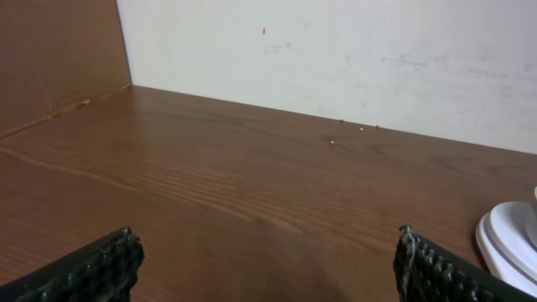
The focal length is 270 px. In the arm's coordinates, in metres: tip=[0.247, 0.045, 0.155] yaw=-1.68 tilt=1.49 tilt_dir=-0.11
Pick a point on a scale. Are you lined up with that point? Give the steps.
Scale: at (506, 231)
Where the gripper would land if lowered straight down: below the picture
Error right in the picture: about 0.258 m
Error up in the picture: about 0.140 m
Picture right, in the arm's axes = (cos(yaw), sin(yaw)) = (cos(-1.68), sin(-1.68)) = (-0.109, -0.994)
Picture up, in the arm's axes = (-sin(yaw), cos(yaw)) = (0.994, -0.109)
Move = error right * picture right + error up * picture up = 0.258 * (-0.109, -0.994) + 0.140 * (0.994, -0.109) = (0.111, -0.272) m
New position = tip + move = (0.247, 0.045) + (0.111, -0.272) = (0.358, -0.227) m
Distance to move = sqrt(0.111^2 + (-0.272)^2) = 0.294 m
Lined up (within 0.02 m)? 0.294 >= 0.02, so no
